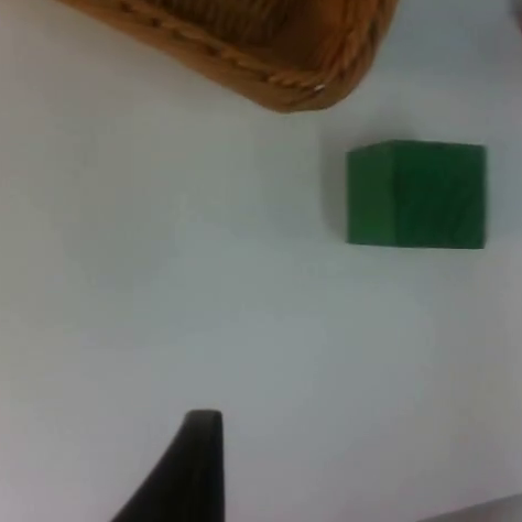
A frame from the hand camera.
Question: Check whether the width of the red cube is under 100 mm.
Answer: The camera can't see the red cube from here.

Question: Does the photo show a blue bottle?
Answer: No.

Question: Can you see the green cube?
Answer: Yes.

